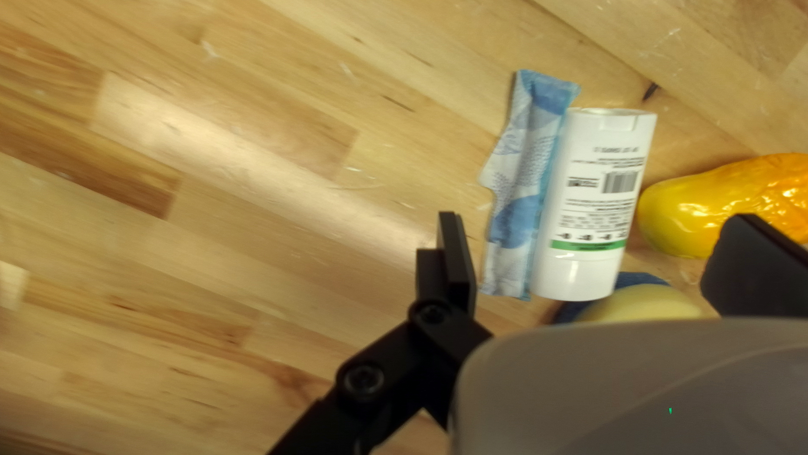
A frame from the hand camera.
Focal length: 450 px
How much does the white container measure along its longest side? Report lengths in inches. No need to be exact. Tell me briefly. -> Maybe 5 in.
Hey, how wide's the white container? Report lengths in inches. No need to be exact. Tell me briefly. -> Looks like 2 in.
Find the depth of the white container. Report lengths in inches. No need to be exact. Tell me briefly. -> Around 10 in.
